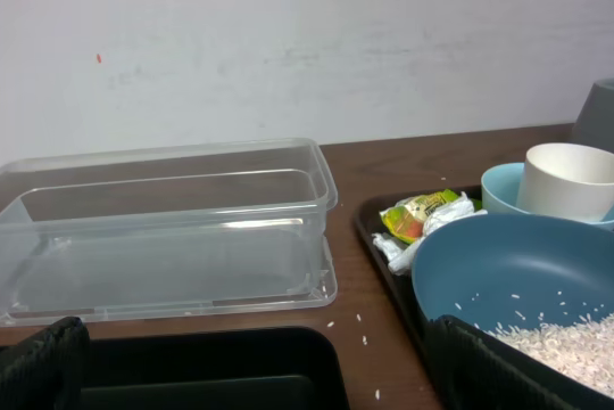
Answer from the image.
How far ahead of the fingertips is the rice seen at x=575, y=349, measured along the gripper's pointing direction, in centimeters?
approximately 11.5 cm
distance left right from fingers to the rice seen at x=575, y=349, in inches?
8.8 in right
